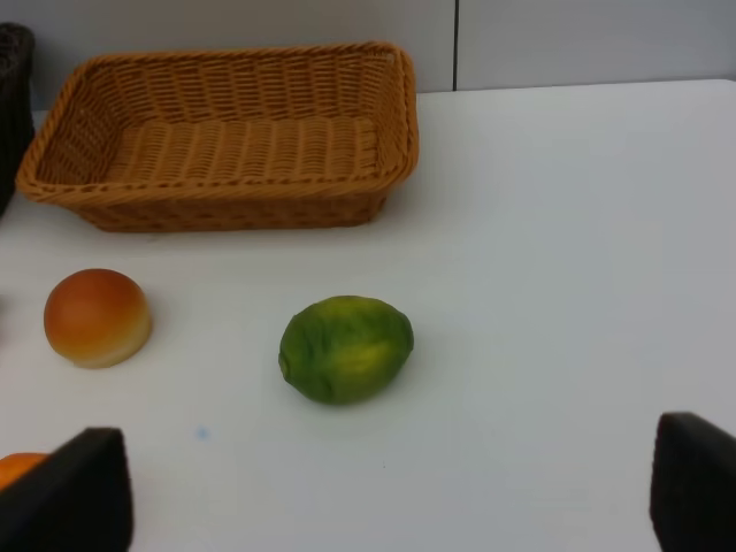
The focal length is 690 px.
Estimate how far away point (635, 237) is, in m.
0.520
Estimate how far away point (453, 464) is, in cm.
40.5
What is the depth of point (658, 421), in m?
0.412
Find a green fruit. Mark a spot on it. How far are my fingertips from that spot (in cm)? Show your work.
Where the fingertips would meet: at (392, 458), depth ≈ 12.0 cm
Green fruit: at (344, 350), depth ≈ 39.8 cm
Forward = object depth − fingertip depth = 39.8 − 12.0 = 27.8 cm
Right of the fingertips ≈ -1.7 cm
Down from the fingertips ≈ 0.9 cm
Total distance = √(forward² + right² + down²) = √(27.8² + (-1.7)² + 0.9²) = 27.9 cm
